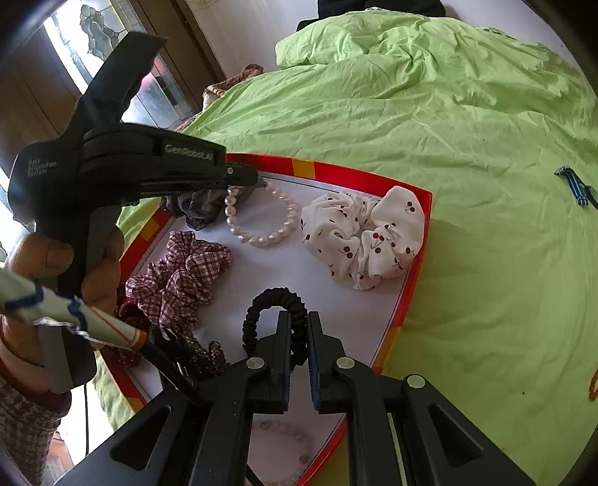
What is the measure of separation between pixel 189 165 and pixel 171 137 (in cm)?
1.7

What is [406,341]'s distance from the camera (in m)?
0.133

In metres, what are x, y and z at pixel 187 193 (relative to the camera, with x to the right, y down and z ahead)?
(-0.104, -0.063, 0.199)

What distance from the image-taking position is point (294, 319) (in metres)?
0.120

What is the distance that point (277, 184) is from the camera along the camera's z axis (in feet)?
0.763

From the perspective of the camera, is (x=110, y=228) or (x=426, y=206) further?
(x=426, y=206)

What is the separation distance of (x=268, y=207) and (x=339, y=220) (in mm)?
94

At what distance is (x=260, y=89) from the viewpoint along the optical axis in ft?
1.308

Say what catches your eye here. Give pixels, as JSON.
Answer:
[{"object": "pearl bracelet", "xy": [261, 217]}]

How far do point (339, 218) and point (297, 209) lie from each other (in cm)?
6.8

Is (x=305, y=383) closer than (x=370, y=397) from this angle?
No

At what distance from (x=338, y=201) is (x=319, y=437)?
16.0 centimetres

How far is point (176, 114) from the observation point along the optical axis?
77.1cm

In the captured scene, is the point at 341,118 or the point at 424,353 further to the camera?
the point at 341,118

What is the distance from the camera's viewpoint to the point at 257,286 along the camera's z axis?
17.7 cm

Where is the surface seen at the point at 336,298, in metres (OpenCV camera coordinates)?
(0.029, 0.028, 0.156)

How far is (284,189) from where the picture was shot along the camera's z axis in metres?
0.226

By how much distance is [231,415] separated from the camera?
0.175ft
